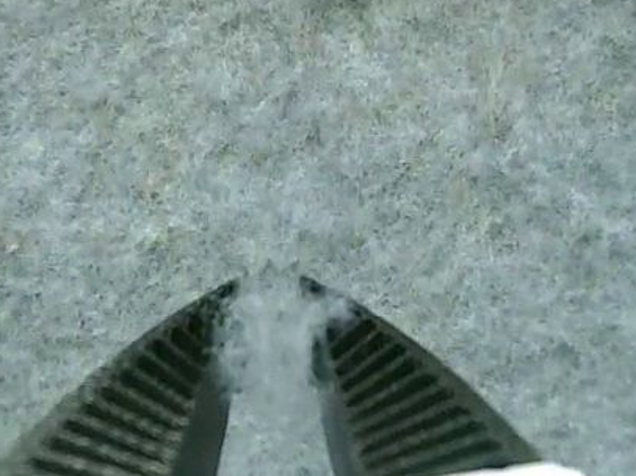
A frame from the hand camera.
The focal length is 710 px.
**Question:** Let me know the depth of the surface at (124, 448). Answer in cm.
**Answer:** 9.3 cm

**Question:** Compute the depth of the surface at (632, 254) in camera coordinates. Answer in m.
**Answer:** 0.177 m

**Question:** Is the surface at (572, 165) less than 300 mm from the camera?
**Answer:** yep

